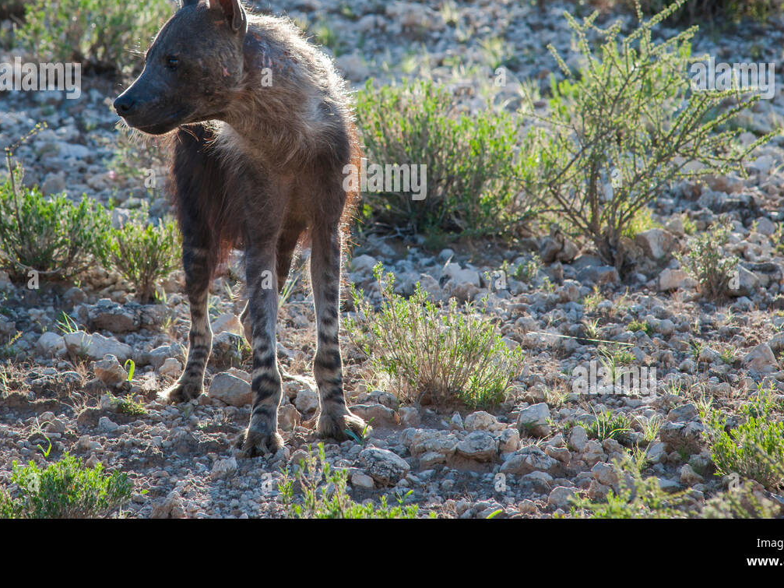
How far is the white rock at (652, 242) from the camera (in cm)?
670.3
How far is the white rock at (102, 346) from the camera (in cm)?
543.4
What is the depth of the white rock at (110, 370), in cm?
521.9
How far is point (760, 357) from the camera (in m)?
5.148
